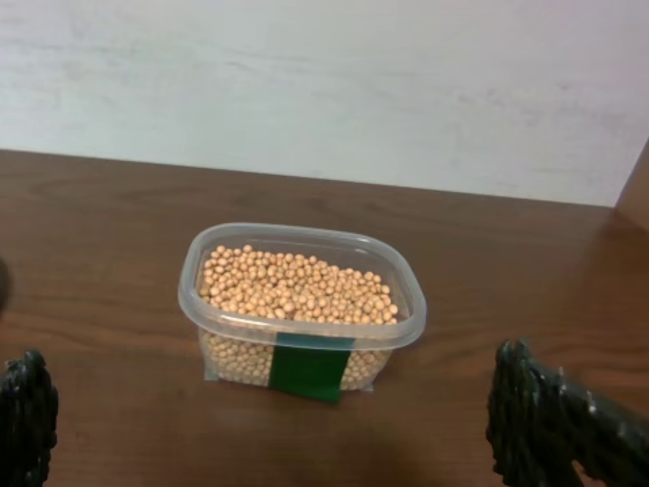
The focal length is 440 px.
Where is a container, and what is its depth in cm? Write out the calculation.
Location: (245, 340)
Edge pixels: (179, 298), (424, 317)
Size in the image = √((424 - 179)² + (317 - 298)²) = 246 px
Actual size ≈ 15.1 cm
Distance = focal length × actual size / size in the image = 440 × 15.1 / 246 = 27.0 cm
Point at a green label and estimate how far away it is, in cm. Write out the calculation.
Location: (308, 369)
Edge pixels: (274, 357), (343, 370)
Size in the image = √((343 - 274)² + (370 - 357)²) = 70 px
Actual size ≈ 4.5 cm
Distance = focal length × actual size / size in the image = 440 × 4.5 / 70 = 28.3 cm
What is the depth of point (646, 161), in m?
0.606
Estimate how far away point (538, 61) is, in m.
0.554
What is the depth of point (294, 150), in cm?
60.5
